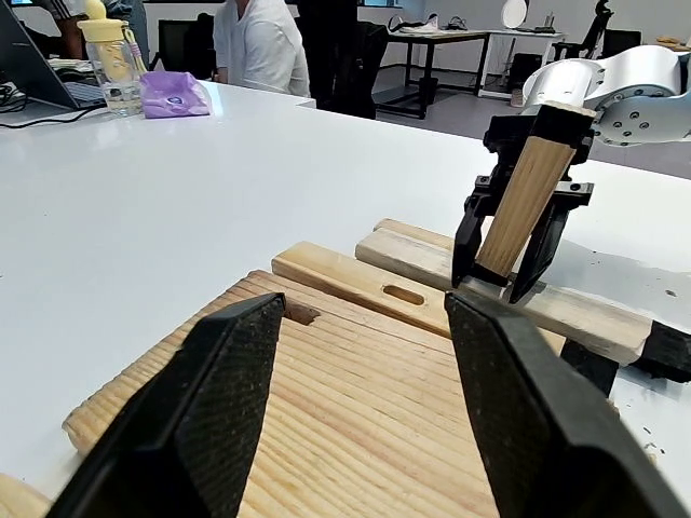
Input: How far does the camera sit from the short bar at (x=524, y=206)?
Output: 0.215 m
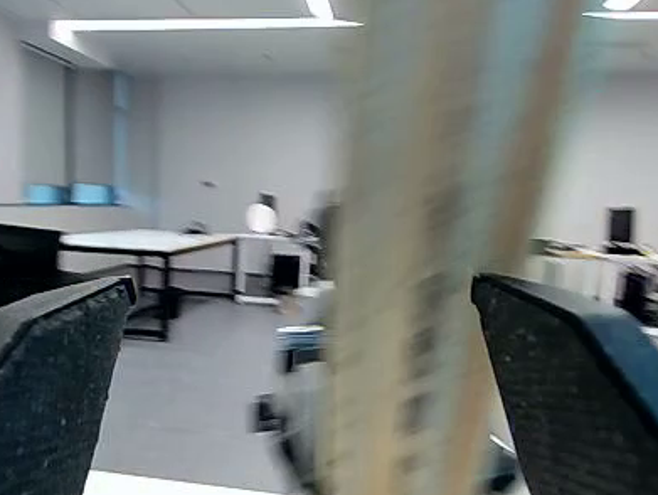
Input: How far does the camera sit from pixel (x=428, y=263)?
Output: 0.107 m
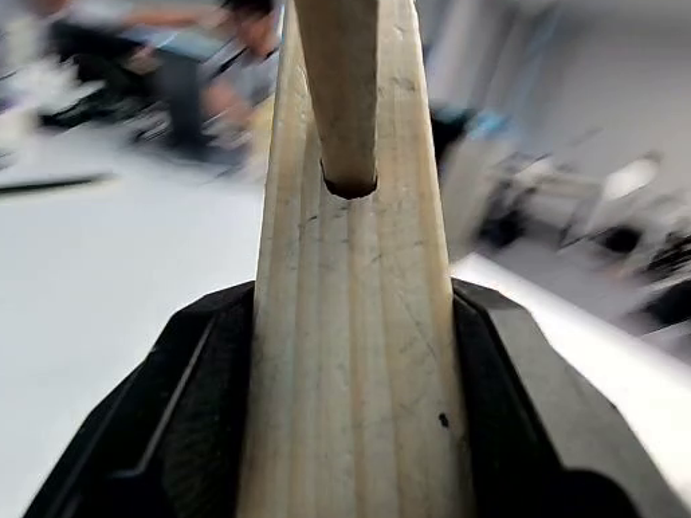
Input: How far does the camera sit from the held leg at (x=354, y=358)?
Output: 0.078 m
